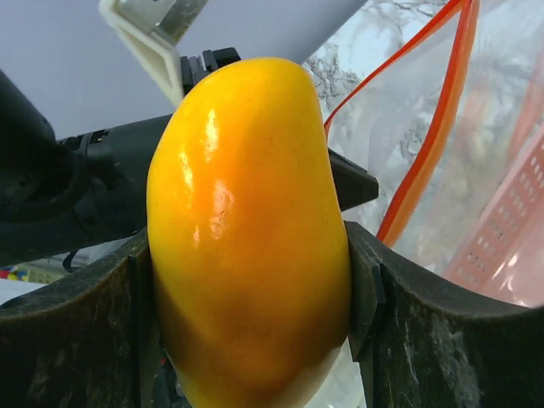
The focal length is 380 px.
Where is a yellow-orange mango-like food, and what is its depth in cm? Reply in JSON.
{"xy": [246, 228], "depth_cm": 9.5}
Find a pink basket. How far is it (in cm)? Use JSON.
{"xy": [517, 259], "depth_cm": 33.4}
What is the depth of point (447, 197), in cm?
39.2
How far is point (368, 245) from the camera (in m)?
0.111
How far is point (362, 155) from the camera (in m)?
0.476
